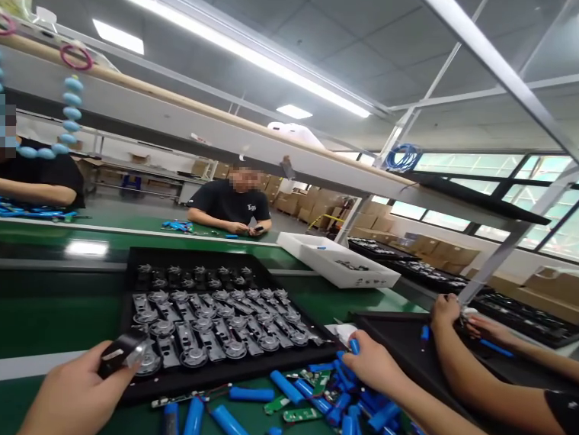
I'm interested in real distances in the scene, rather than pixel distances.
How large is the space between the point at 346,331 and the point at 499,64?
0.705 meters

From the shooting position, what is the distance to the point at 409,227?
18.882 ft

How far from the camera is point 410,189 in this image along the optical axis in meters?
0.519

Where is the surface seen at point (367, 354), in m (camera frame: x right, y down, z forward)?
(0.125, 0.296, 0.377)

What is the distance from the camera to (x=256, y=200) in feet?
4.883

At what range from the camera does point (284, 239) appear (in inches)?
46.53

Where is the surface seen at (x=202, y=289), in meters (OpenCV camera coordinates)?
(-0.224, 0.243, 0.570)

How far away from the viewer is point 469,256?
4.501 m

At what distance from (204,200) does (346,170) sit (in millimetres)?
1040

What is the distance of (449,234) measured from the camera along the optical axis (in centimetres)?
561.6

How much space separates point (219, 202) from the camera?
1352 mm

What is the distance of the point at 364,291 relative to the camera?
3.685 feet

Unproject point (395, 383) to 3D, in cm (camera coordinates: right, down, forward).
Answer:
(15.1, 31.5, 33.1)

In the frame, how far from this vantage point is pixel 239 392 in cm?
31.8
